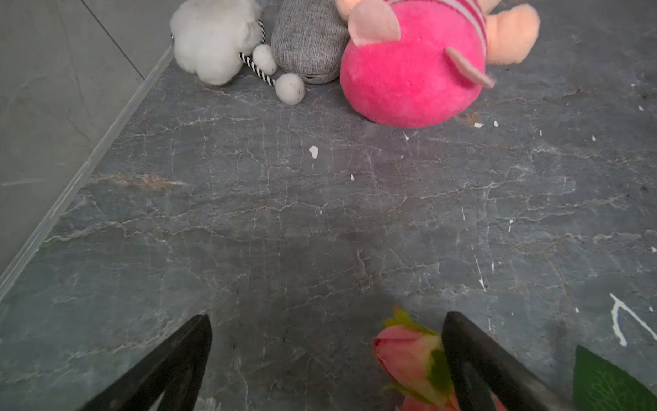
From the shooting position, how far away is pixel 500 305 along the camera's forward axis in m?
0.143

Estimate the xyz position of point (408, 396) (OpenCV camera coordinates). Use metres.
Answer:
(0.040, 0.090, 0.125)

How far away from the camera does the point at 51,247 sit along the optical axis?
0.499 ft

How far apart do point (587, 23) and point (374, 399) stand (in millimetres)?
367

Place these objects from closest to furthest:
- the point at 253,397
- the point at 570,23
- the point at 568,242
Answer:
the point at 253,397 < the point at 568,242 < the point at 570,23

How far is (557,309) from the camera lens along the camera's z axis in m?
0.142

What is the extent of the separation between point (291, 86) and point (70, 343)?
200 mm

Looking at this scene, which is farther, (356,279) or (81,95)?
(81,95)

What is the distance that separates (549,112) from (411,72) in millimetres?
146

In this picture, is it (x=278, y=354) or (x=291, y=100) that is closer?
(x=278, y=354)

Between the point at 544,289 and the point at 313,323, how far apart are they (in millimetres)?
139

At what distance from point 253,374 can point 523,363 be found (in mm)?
145

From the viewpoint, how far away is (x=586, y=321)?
0.140 meters

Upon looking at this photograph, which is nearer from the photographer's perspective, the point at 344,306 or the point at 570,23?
the point at 344,306

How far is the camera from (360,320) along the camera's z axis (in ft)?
0.458

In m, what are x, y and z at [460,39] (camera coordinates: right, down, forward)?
(0.071, -0.085, 0.127)

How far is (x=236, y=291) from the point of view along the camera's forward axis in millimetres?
144

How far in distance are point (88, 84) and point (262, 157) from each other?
0.188 metres

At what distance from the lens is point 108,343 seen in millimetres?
134

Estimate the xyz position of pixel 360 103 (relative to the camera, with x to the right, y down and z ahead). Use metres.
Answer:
(0.021, -0.064, 0.158)

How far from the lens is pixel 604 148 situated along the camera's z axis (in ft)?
0.594

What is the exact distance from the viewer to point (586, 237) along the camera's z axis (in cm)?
15.7

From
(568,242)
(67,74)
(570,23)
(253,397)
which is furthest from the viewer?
(570,23)
